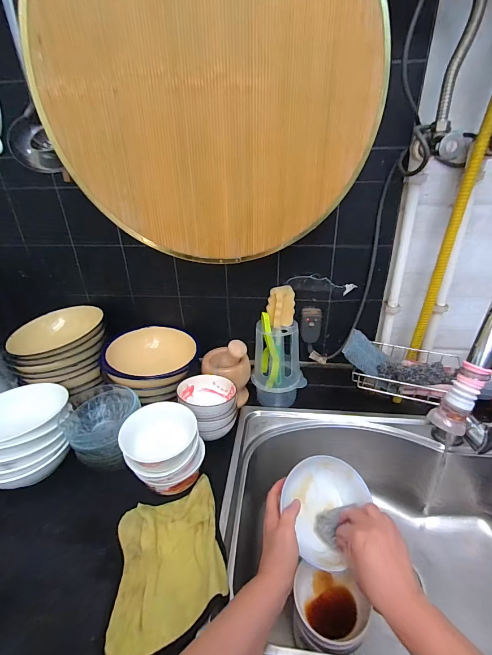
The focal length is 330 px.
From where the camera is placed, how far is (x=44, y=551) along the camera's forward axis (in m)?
1.148

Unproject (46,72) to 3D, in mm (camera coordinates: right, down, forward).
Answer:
(-245, -313, 412)

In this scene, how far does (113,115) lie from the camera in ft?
1.438

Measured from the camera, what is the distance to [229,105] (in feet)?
1.461

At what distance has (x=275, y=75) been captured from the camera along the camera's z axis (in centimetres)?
43.5

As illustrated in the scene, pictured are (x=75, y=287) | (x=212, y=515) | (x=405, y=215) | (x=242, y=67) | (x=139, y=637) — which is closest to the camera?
(x=139, y=637)

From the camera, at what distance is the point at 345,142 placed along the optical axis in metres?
0.478

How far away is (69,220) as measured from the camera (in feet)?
2.256

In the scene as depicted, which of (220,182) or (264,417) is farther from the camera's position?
(264,417)

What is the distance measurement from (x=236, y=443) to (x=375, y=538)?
0.949 feet

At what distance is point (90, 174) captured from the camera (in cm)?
46.6

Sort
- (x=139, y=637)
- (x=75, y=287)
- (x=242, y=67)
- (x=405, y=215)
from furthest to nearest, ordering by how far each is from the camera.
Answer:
(x=75, y=287), (x=405, y=215), (x=242, y=67), (x=139, y=637)

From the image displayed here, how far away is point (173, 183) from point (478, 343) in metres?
0.450

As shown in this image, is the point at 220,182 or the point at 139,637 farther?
the point at 220,182

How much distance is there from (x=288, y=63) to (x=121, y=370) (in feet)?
1.825

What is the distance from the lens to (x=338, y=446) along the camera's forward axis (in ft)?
2.246

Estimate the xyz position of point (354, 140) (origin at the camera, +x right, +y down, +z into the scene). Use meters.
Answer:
(0.159, -0.271, 0.477)

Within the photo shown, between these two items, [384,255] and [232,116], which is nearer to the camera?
[232,116]

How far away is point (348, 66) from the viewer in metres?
0.438

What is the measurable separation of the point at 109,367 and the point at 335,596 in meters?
0.538

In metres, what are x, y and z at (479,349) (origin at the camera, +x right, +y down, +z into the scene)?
(0.264, 0.025, 0.362)

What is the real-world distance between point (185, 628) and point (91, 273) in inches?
25.70

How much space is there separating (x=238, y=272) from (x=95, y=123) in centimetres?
34.7
